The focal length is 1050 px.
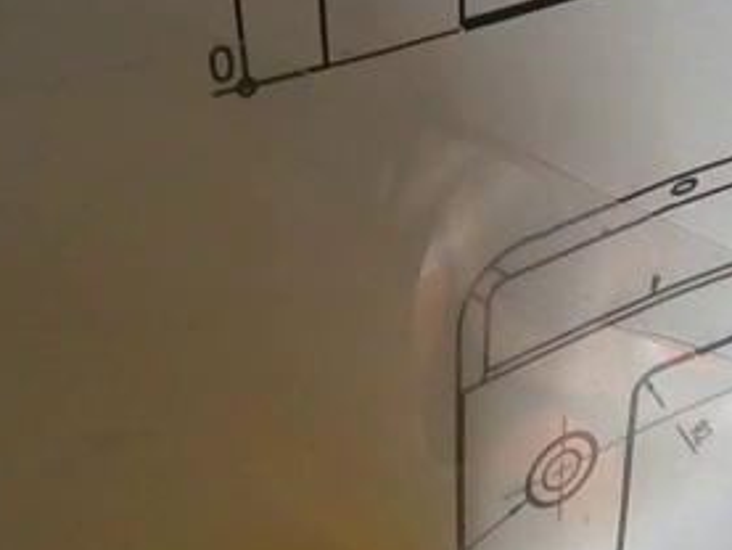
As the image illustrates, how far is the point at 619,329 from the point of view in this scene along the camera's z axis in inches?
3.57

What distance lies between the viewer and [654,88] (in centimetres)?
7.9

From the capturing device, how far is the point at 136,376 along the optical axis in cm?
6.8

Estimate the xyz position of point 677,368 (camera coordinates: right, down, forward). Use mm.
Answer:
(30, 9, 97)

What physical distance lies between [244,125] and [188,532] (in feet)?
0.101

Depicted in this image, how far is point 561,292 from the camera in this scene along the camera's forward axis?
0.279 ft

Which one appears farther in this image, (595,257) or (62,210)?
(595,257)

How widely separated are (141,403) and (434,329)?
23 millimetres

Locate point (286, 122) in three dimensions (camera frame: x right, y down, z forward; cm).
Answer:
(-0.5, -0.9, 6.5)

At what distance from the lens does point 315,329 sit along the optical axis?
0.241ft

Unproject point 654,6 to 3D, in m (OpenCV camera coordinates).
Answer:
(0.021, -0.020, 0.075)

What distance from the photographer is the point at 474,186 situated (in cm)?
7.5

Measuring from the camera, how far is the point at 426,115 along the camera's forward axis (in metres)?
0.069

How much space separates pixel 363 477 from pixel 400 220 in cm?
2.2

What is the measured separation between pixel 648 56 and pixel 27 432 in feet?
0.167

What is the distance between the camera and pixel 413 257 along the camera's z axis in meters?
0.075

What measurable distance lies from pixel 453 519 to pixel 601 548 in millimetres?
22

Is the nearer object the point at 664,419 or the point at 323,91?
the point at 323,91

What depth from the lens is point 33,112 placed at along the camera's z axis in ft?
0.184

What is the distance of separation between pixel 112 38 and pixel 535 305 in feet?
0.136

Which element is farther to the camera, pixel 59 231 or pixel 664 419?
pixel 664 419
